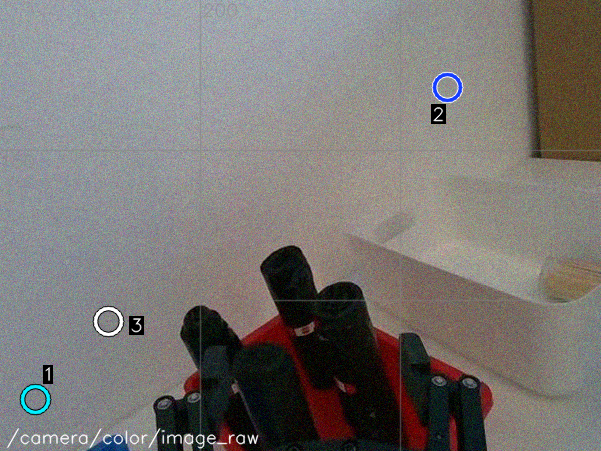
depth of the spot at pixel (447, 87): 70.9 cm
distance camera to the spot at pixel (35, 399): 43.8 cm
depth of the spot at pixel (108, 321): 46.7 cm
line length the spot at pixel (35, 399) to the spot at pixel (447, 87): 72.5 cm
